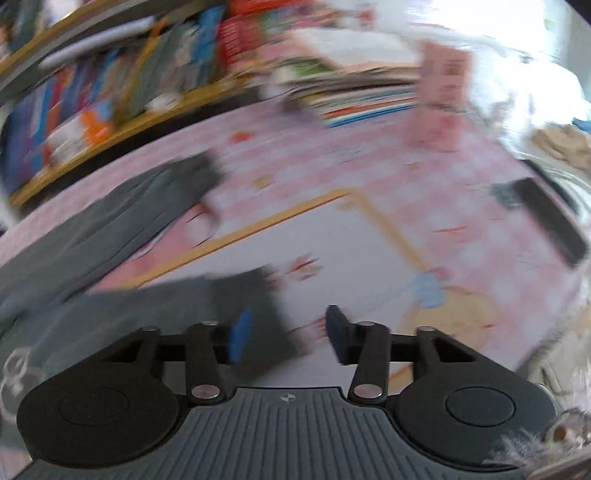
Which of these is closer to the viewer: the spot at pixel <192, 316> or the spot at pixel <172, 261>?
The spot at pixel <192, 316>.
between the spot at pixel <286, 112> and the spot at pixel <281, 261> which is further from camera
Probably the spot at pixel <286, 112>.
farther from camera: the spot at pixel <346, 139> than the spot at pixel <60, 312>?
yes
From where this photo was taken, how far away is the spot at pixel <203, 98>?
Somewhere near 476 mm.
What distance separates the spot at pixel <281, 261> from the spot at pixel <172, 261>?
Approximately 118 mm.
